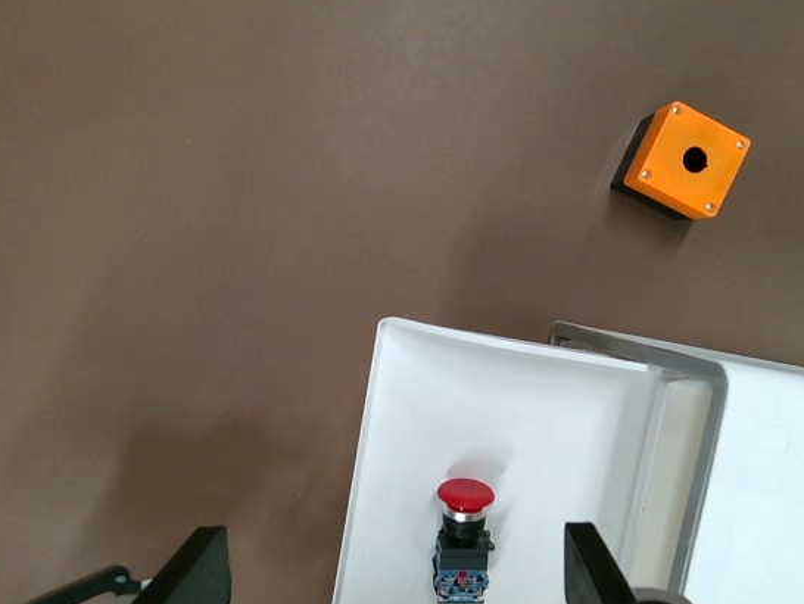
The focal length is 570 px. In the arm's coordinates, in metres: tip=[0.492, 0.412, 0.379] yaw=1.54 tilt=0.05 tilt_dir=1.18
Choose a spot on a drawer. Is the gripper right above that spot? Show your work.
Drawer: pixel (549, 414)
Going straight down, the gripper lands at: (399, 369)
Gap right in the image ≈ 0.106 m
Gap up in the image ≈ -0.036 m
Image right, in the arm's axes = (cos(yaw), sin(yaw)) = (cos(1.54), sin(1.54)) = (0.031, 1.000)
Image up, in the arm's axes = (-sin(yaw), cos(yaw)) = (-1.000, 0.031)
Move = gap right × image right + gap up × image up = 0.106 × (0.031, 1.000) + (-0.036) × (-1.000, 0.031) = (0.039, 0.105) m
Goal = tip + move = (0.492, 0.412) + (0.039, 0.105) = (0.531, 0.517) m
Distance to move = √(0.039² + 0.105²) = 0.112 m
Lined up (within 0.02 m)? 0.112 ≥ 0.02, so no
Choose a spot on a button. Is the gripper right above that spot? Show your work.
Button: pixel (464, 536)
Going straight down, the gripper lands at: (399, 369)
Gap right in the image ≈ 0.041 m
Gap up in the image ≈ -0.109 m
Image right, in the arm's axes = (cos(yaw), sin(yaw)) = (cos(1.54), sin(1.54)) = (0.031, 1.000)
Image up, in the arm's axes = (-sin(yaw), cos(yaw)) = (-1.000, 0.031)
Move = gap right × image right + gap up × image up = 0.041 × (0.031, 1.000) + (-0.109) × (-1.000, 0.031) = (0.110, 0.038) m
Goal = tip + move = (0.492, 0.412) + (0.110, 0.038) = (0.602, 0.450) m
Distance to move = √(0.110² + 0.038²) = 0.116 m
Lined up (within 0.02 m)? 0.116 ≥ 0.02, so no
